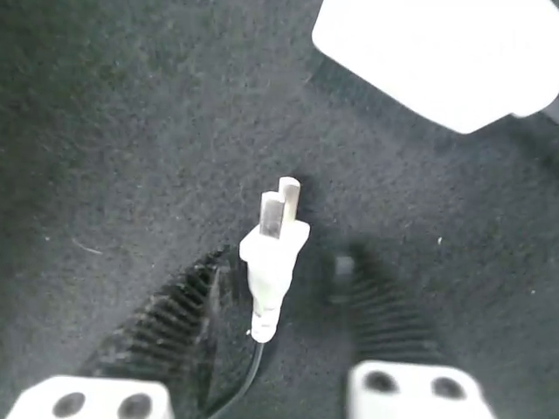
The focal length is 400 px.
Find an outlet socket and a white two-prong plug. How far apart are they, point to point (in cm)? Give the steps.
Outlet socket: at (437, 52), depth ≈ 8.9 cm
White two-prong plug: at (272, 249), depth ≈ 10.9 cm
Offset across the image ≈ 5.9 cm
Depth offset = 10.9 - 8.9 = 2.0 cm
Distance = √(offset across the image² + depth offset²) = √(5.9² + 2.0²) = 6.2 cm
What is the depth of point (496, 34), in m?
0.08
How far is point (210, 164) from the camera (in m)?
0.12
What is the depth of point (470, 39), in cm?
8.6
